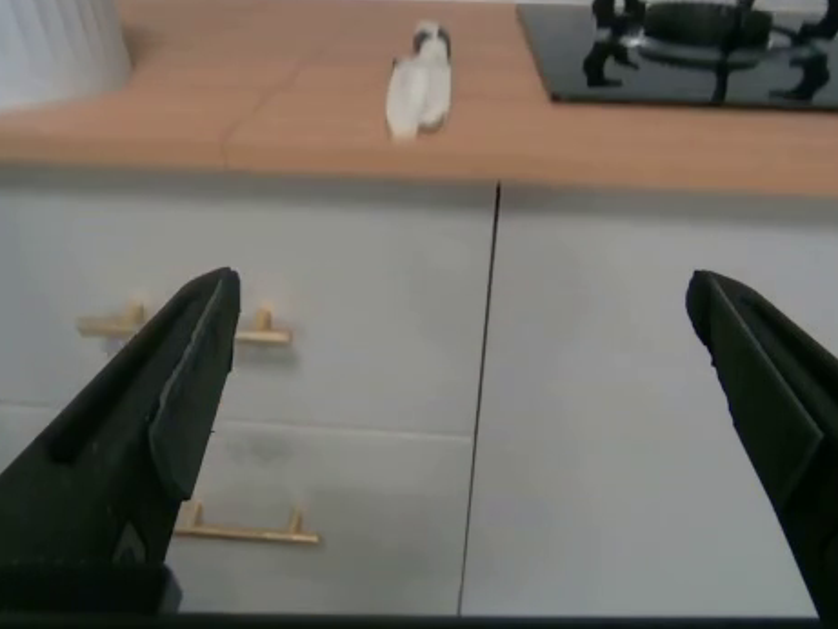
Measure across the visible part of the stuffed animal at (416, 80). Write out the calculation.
Physical span ≈ 4.0 cm
Opposite edges: (389, 80), (451, 80)
Span in pixels = 451 - 389 = 62 px
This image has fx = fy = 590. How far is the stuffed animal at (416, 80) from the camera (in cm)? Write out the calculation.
Distance = focal length × physical span / span in pixels = 590 × 4.0 / 62 = 38.1 cm
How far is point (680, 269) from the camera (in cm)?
35.0
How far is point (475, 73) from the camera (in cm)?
43.5
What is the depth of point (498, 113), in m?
0.360
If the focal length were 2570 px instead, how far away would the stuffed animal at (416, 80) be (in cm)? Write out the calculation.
Distance = focal length × physical span / span in pixels = 2570 × 4.0 / 62 = 165.8 cm
